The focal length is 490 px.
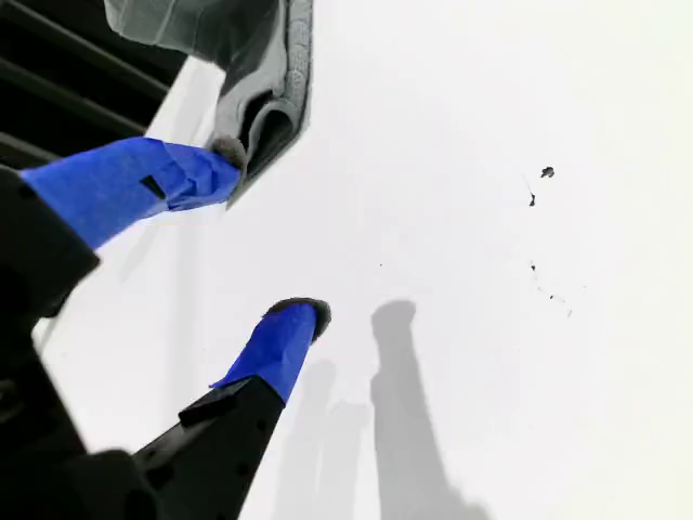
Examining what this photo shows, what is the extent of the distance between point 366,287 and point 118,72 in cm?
244.9

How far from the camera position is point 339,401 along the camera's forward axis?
17.2cm

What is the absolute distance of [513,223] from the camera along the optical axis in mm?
139

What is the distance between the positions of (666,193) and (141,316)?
378 millimetres

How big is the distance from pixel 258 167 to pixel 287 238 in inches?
2.87

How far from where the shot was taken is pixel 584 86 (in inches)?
5.34

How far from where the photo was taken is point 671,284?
10.3 centimetres

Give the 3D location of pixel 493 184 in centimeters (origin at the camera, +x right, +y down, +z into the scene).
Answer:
(4.4, -2.3, 15.0)

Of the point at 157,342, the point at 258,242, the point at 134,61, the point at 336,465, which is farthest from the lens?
the point at 134,61

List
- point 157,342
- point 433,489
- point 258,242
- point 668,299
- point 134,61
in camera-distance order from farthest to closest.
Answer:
point 134,61, point 157,342, point 258,242, point 433,489, point 668,299

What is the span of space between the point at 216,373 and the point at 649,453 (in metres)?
0.207

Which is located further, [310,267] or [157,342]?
[157,342]

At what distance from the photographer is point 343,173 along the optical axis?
9.02 inches

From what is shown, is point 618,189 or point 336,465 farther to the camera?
point 336,465

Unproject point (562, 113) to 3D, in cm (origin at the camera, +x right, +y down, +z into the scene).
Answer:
(6.0, -4.1, 13.8)

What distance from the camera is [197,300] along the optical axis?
0.317 metres

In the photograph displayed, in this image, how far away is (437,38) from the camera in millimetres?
199

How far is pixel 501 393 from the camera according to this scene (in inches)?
4.91

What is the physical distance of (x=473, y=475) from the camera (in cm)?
12.3

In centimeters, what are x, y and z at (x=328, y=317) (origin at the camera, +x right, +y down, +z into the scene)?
(-0.9, 2.3, 19.5)

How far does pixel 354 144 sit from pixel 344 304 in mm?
82

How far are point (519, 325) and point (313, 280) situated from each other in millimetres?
107
